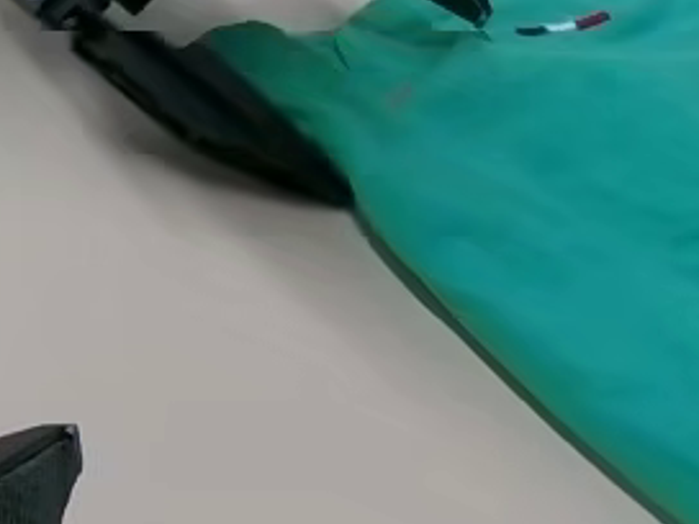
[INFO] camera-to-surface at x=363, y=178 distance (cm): 26.8
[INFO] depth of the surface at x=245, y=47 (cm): 29.7
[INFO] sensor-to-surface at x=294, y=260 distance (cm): 26.0
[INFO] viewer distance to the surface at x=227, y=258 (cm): 26.0
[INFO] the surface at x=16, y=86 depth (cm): 30.0
